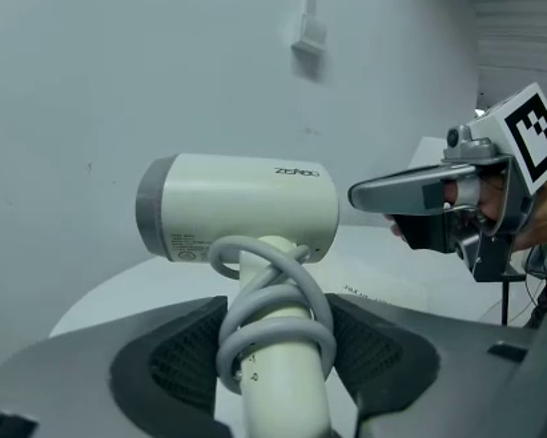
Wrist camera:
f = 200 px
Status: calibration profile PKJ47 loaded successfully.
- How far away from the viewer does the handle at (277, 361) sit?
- Maybe 2.6 inches.
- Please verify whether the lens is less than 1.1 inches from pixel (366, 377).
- no
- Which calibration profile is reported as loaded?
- The calibration profile reported as loaded is PKJ47.
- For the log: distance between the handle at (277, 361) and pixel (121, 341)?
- approx 2.1 inches
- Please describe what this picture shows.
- A gripper with dark pads is positioned around a cream-coloured hair dryer with a grey cord, while a second hand-held gripper device is visible on the right in front of a pale wall.
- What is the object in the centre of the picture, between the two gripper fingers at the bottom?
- It is a hair dryer with its cord wound around the handle.
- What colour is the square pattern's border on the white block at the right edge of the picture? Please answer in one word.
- Black
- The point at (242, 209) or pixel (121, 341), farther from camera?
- The point at (242, 209), I'd say.
